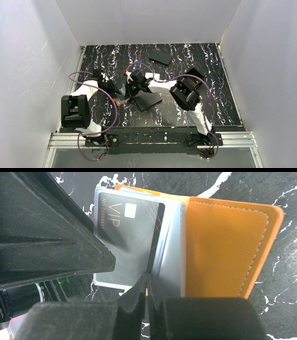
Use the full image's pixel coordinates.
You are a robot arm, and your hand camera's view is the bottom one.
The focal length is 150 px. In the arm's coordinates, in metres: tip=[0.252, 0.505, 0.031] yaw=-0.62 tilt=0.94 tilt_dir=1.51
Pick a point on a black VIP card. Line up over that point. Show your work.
Black VIP card: pixel (129, 239)
Going straight down, the gripper lands at: (152, 275)
Gap right in the image ≈ -0.007 m
Gap up in the image ≈ 0.037 m
Image right, in the arm's axes = (cos(yaw), sin(yaw)) = (cos(-0.62), sin(-0.62)) = (0.814, -0.581)
Image up, in the arm's axes = (-sin(yaw), cos(yaw)) = (0.581, 0.814)
Move = gap right * image right + gap up * image up = -0.007 * (0.814, -0.581) + 0.037 * (0.581, 0.814) = (0.016, 0.034) m
Goal = tip + move = (0.252, 0.505) + (0.016, 0.034) = (0.268, 0.539) m
Length of the move = sqrt(0.016^2 + 0.034^2) = 0.038 m
Lined up already (within 0.02 m)? 0.038 >= 0.02, so no
